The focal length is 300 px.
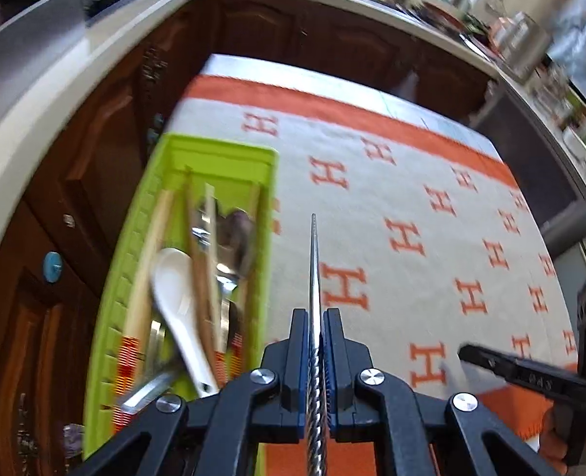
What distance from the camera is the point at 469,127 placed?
3.372ft

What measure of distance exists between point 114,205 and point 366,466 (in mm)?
548

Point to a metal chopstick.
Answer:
(314, 303)

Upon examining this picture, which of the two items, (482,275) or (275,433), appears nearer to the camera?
(275,433)

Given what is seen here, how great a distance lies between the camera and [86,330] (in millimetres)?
375

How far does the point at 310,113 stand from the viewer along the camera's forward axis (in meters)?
0.428

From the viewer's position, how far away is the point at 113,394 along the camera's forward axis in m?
0.172

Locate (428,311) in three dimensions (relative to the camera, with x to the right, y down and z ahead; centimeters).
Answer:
(14.5, 7.9, 29.3)

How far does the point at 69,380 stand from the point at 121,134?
16.09 inches

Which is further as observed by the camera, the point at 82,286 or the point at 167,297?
the point at 82,286

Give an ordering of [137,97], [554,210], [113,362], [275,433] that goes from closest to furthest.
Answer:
[275,433] < [113,362] < [137,97] < [554,210]

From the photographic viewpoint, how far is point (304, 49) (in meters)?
0.840

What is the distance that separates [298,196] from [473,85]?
41.72 inches

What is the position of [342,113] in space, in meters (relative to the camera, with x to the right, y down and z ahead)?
(0.077, -0.200, 0.451)

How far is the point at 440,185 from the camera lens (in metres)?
0.423

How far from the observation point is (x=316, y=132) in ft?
1.326

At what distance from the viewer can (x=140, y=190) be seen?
0.757 ft

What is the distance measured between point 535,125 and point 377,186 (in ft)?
2.662
